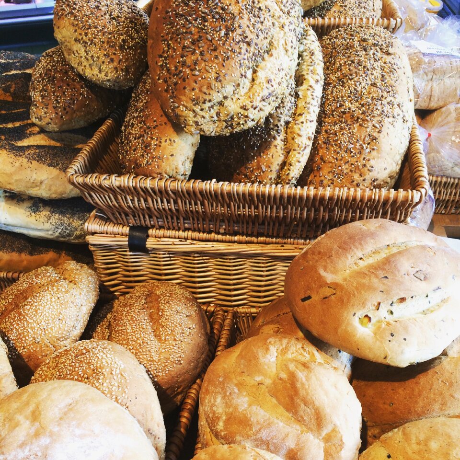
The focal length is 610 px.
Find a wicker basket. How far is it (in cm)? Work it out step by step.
Pixel: (233, 197)
Opposite edges: (69, 179), (411, 208)
Size in the image = sqrt((411 - 69)^2 + (208 - 179)^2) = 343 px
Actual size ≈ 45.0 cm
Depth = focal length * actual size / size in the image = 610 * 45.0 / 343 = 80.0 cm
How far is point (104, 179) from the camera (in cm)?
79.3
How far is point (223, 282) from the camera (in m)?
0.897
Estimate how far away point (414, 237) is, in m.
0.694
